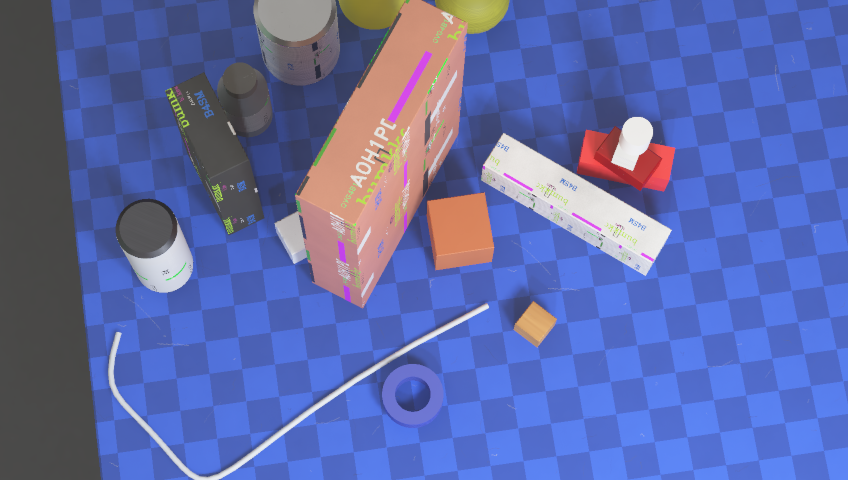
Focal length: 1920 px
Find the depth of the block seen at (460,231).
1. 6 feet
2. 12 feet
=> 1
what is distance of the spot at (37,427) to the camera
1. 8 feet
2. 5 feet
3. 3 feet
4. 2 feet
=> 1
camera to the can seen at (298,38) distance pls
1. 11 feet
2. 6 feet
=> 2
